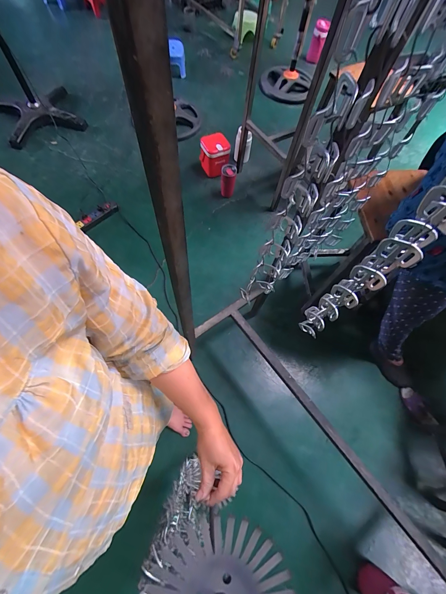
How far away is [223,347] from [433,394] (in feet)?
3.119

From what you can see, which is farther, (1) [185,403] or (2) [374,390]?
(2) [374,390]

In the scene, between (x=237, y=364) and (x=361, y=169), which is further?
(x=237, y=364)

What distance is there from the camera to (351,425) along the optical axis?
3.801 feet

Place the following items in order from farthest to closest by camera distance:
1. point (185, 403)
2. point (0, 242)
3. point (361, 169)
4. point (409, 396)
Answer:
point (409, 396) > point (185, 403) > point (361, 169) > point (0, 242)

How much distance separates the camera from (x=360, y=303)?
127.6cm

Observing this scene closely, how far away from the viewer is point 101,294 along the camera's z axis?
0.250 meters

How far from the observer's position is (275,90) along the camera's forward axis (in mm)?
1953

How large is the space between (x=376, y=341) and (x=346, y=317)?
0.170m

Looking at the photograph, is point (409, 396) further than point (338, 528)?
Yes

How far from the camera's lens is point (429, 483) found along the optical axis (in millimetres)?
1088

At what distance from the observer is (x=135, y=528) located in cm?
103.9

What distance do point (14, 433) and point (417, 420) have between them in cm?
147.6

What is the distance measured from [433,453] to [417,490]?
0.556 feet

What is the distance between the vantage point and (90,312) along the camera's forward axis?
24.8 cm

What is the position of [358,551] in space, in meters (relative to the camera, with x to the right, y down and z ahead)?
(0.505, 0.952, 0.985)

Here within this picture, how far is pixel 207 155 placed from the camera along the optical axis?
61.16 inches

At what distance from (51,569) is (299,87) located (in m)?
2.667

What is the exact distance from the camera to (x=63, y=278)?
0.208 metres

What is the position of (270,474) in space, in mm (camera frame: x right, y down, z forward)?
(189, 707, 1051)

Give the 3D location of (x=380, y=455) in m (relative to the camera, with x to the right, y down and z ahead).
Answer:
(0.670, 0.677, 1.125)

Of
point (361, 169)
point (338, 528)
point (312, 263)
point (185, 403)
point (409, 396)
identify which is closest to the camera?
point (361, 169)

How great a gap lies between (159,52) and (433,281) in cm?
88.3
